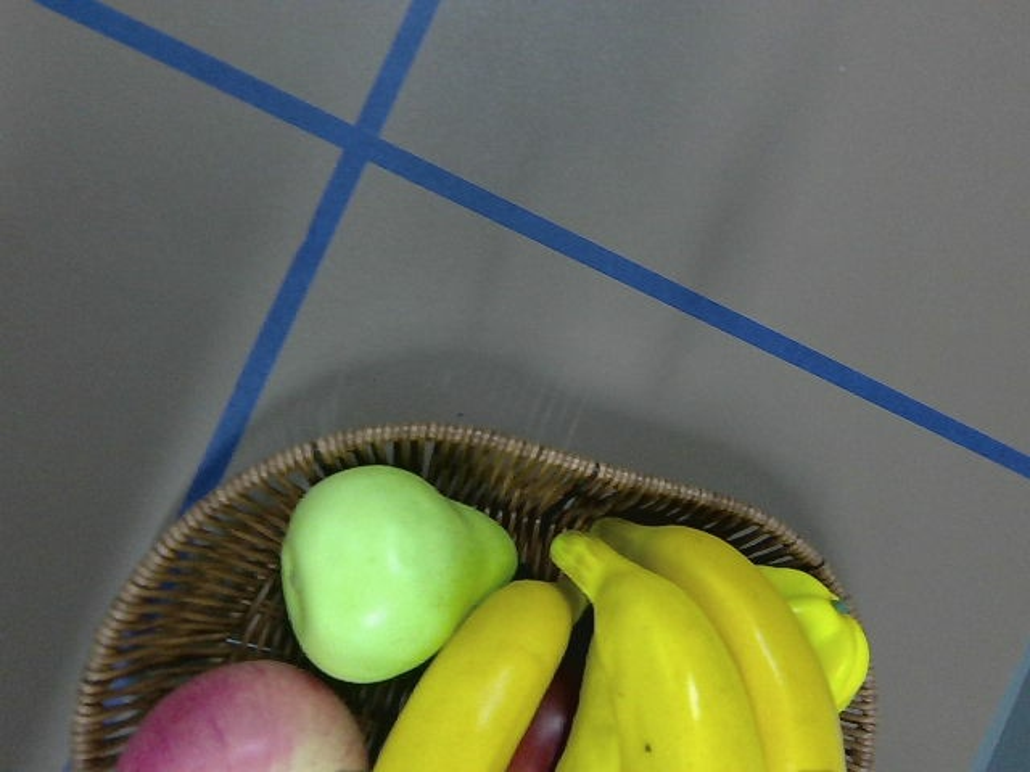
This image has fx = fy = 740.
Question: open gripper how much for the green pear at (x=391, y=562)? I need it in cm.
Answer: 6.7

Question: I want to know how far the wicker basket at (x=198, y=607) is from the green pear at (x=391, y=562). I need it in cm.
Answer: 9.8

